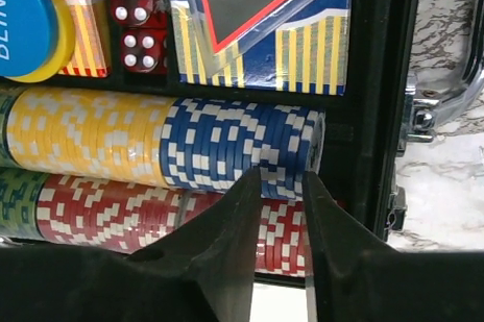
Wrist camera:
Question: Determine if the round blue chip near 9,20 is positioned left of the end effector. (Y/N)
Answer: Y

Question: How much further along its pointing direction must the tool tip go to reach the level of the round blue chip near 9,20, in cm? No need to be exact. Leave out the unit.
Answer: 4

